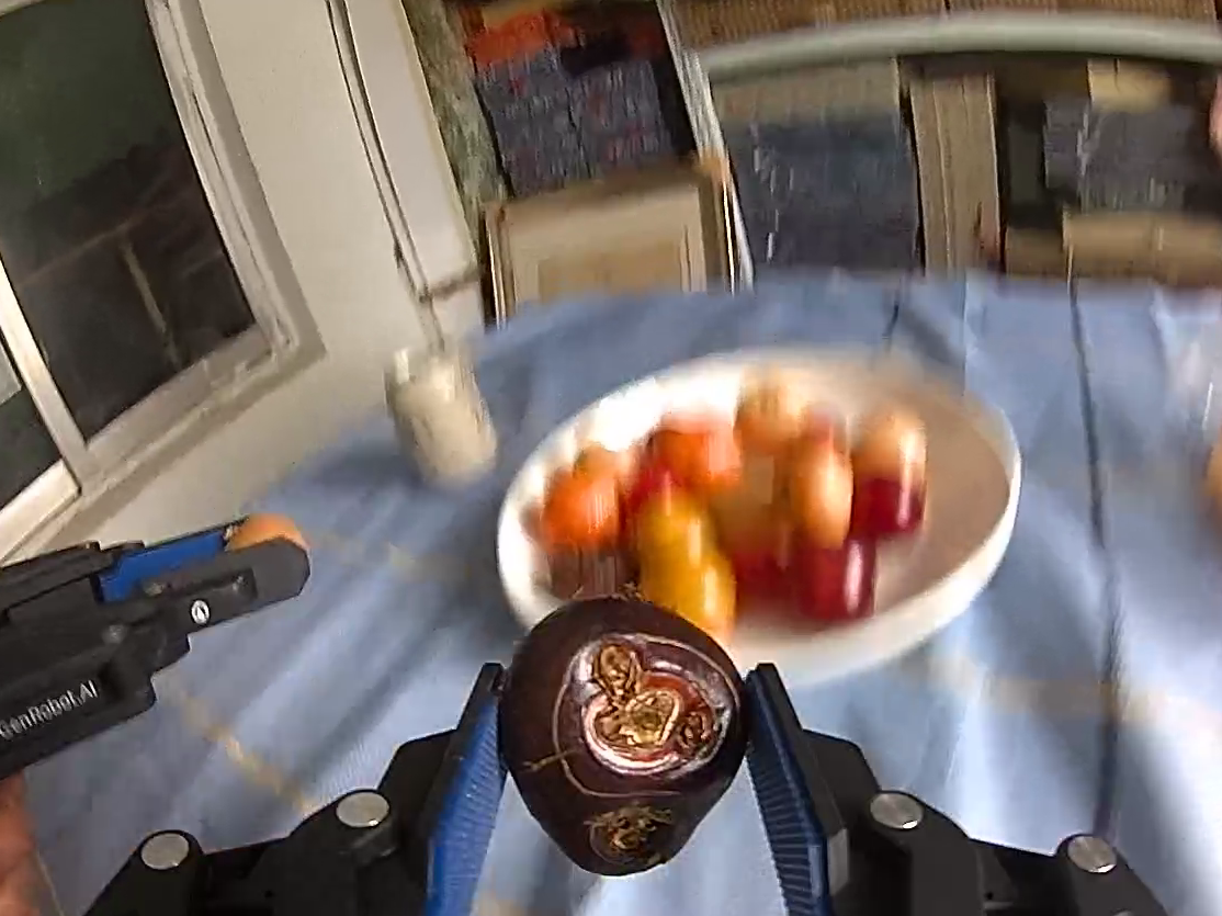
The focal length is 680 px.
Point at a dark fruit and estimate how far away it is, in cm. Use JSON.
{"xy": [621, 722], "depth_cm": 10.2}
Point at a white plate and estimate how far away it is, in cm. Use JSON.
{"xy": [895, 380], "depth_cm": 36.8}
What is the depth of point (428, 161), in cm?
148.4
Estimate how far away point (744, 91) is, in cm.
119.6
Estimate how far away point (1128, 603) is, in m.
0.231
